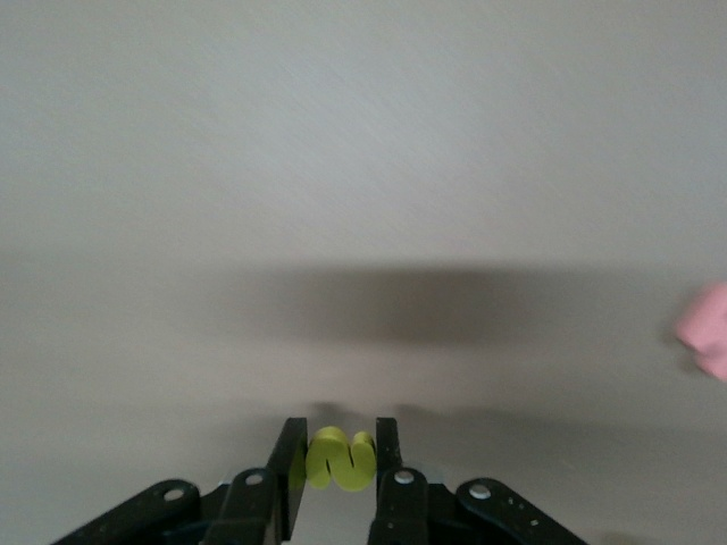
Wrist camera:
Under 0.31 m from the camera, pixel (x=107, y=63)?
A: No
B: Yes
Answer:
B
Out of pixel (x=526, y=182) and pixel (x=42, y=362), which one is the farther away?
A: pixel (x=526, y=182)
B: pixel (x=42, y=362)
Answer:
B
Can you tell how far pixel (x=19, y=147) is from the camera?
A: 0.333 m
B: 0.172 m
Answer:
B
How far from the camera would you say pixel (x=201, y=102) is?
A: 0.094 m
B: 0.164 m
Answer:
B
What's the range from the camera to pixel (x=220, y=479)?
A: 0.188 m
B: 0.322 m
C: 0.110 m
Answer:
A
Pixel (x=645, y=367) is how far from the camera?
A: 0.306 m
B: 0.559 m
C: 0.168 m
Answer:
C
